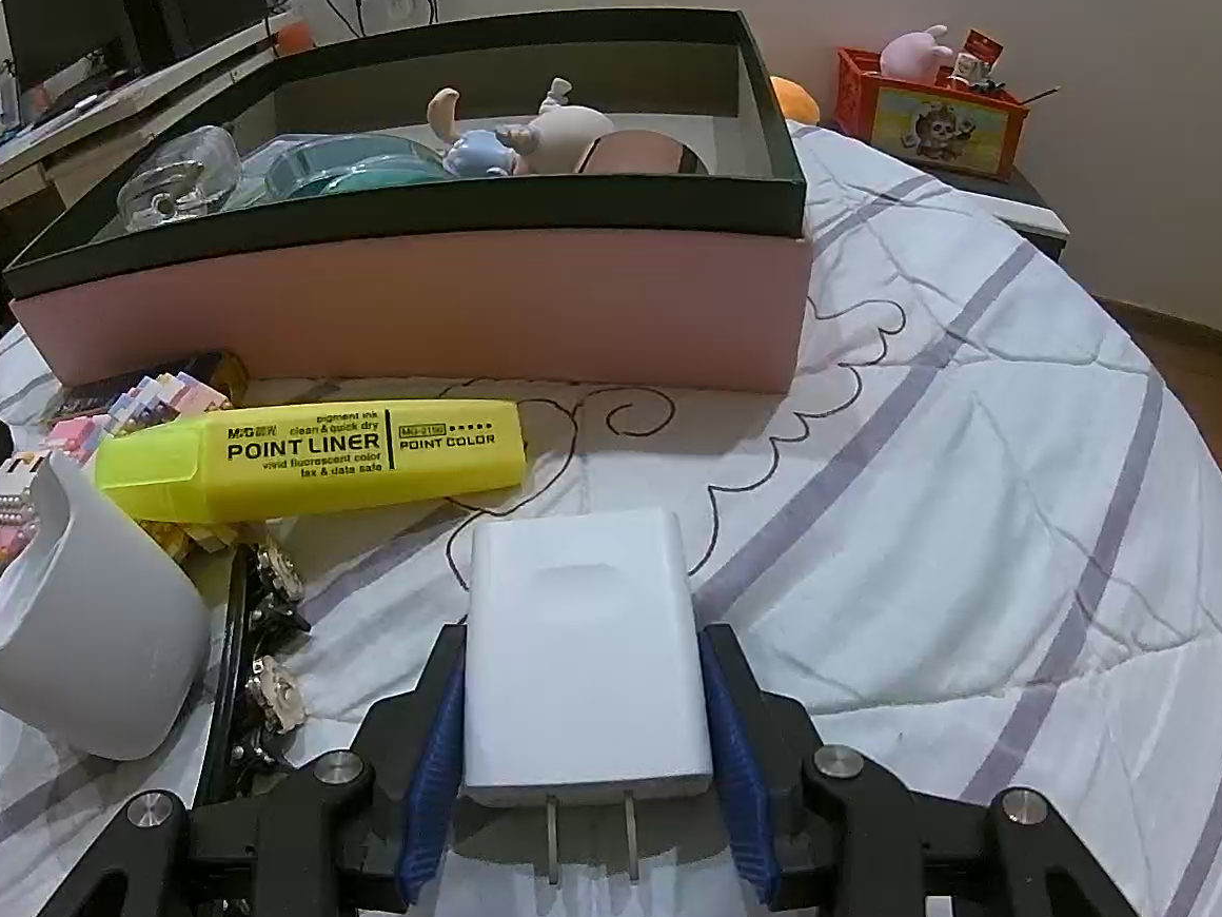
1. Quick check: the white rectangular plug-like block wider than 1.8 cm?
Yes
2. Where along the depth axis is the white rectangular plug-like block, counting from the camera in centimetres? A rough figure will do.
10
